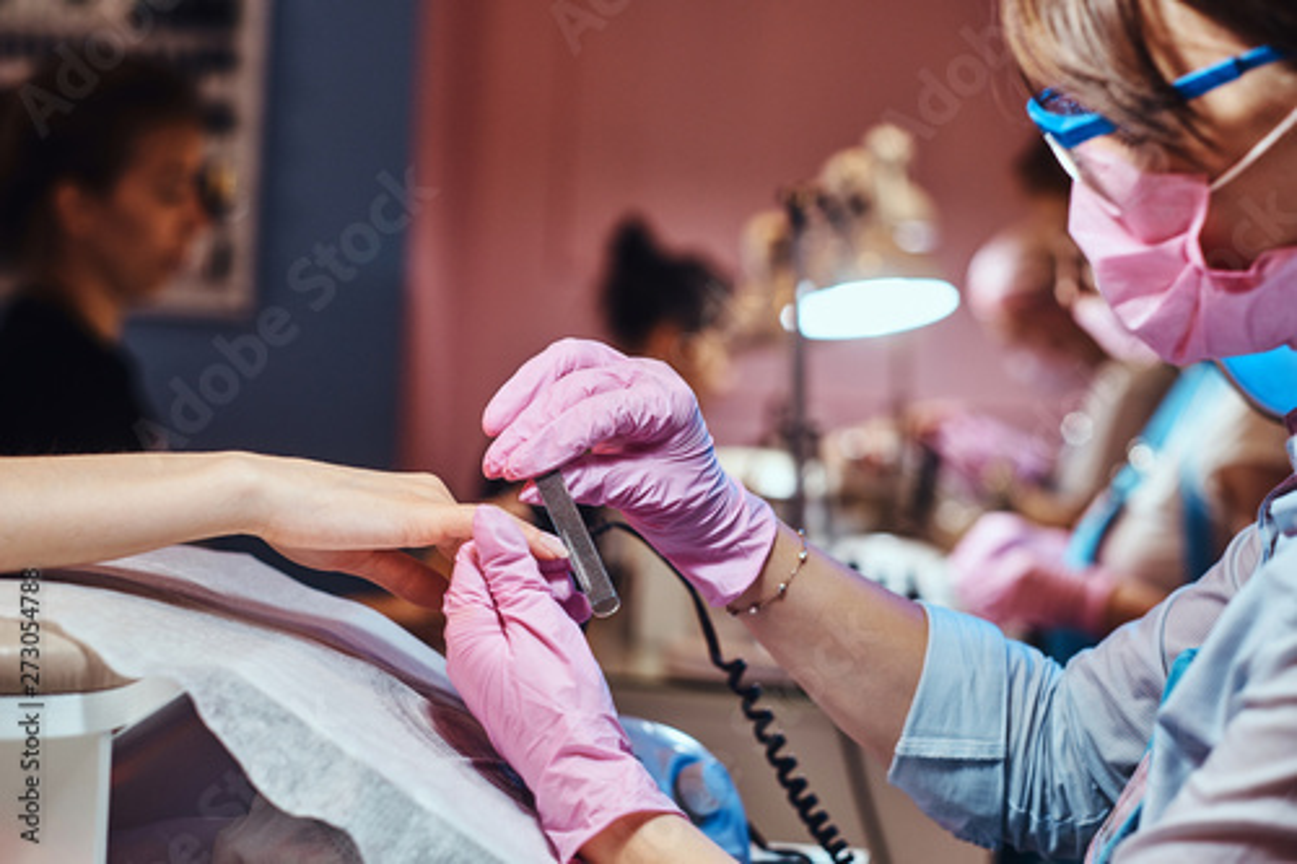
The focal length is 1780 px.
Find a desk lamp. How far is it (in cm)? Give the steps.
Location: (859, 265)
Edge pixels: (797, 525), (891, 131)
Span in the image = sqrt((891 - 797)**2 + (525 - 131)**2) = 405 px
Actual span ~ 36.8 cm
Distance = focal length * actual span / span in the image = 1780 * 36.8 / 405 = 161.7 cm
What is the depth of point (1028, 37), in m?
0.998
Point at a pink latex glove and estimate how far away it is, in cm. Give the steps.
Location: (631, 457)
Edge pixels: (517, 372), (763, 559)
Span in the image = sqrt((763 - 517)**2 + (559 - 372)**2) = 309 px
Actual span ~ 17.7 cm
Distance = focal length * actual span / span in the image = 1780 * 17.7 / 309 = 102.0 cm
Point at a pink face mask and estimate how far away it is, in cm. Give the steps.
Location: (1111, 330)
Edge pixels: (1075, 299), (1147, 364)
Span in the image = sqrt((1147 - 1075)**2 + (364 - 299)**2) = 97 px
Actual span ~ 10.5 cm
Distance = focal length * actual span / span in the image = 1780 * 10.5 / 97 = 192.7 cm
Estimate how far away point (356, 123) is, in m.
2.481
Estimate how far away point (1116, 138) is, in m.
0.989
